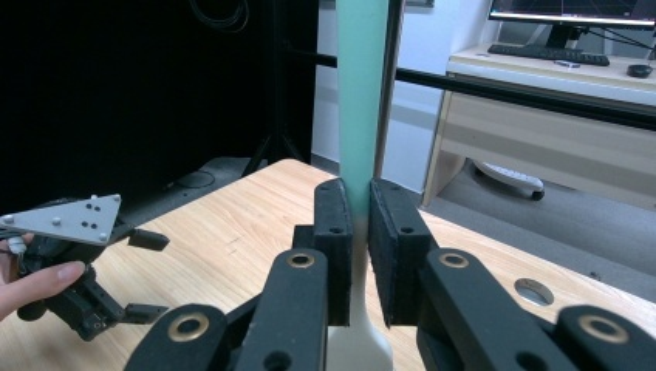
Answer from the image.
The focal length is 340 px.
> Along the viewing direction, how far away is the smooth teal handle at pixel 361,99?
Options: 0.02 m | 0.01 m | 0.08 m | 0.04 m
0.08 m
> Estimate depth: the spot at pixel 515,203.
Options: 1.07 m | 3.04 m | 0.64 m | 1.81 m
1.81 m
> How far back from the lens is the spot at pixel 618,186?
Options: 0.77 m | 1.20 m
1.20 m
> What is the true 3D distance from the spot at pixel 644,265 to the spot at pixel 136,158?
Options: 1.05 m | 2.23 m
2.23 m
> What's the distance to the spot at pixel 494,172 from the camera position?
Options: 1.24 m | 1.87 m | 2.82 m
1.87 m
